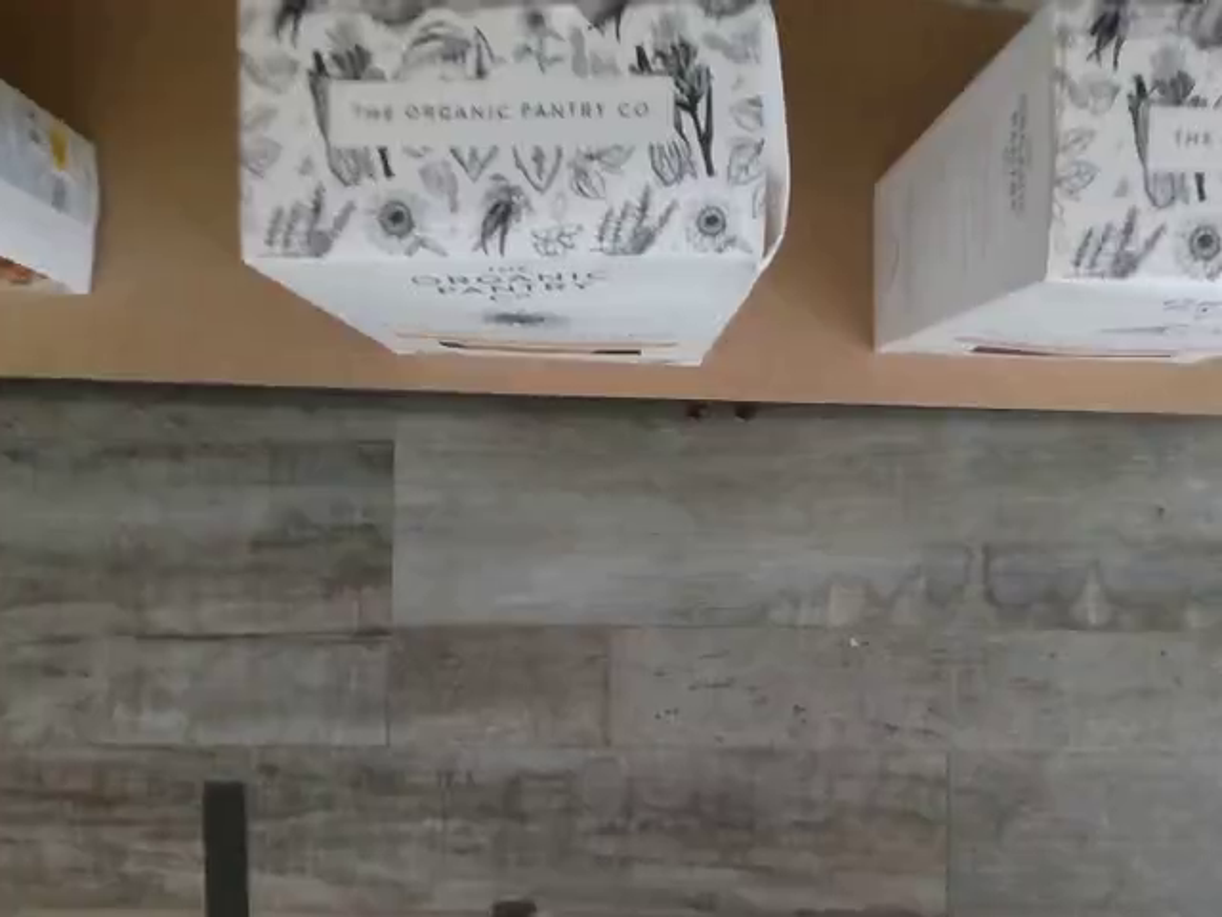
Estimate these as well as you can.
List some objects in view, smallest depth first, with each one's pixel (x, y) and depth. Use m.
- white patterned box: [608, 180], 0.257 m
- white patterned box: [1068, 201], 0.264 m
- white patterned box: [48, 172], 0.401 m

